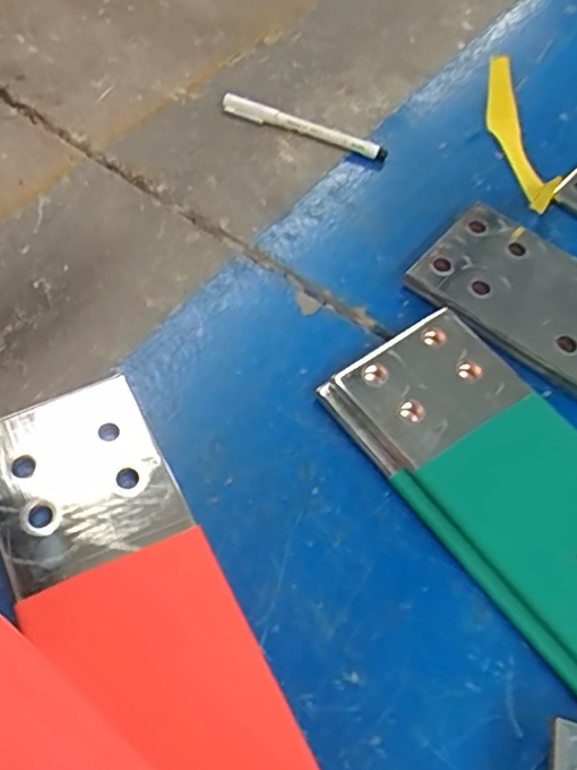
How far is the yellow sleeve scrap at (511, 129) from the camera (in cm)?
51.1
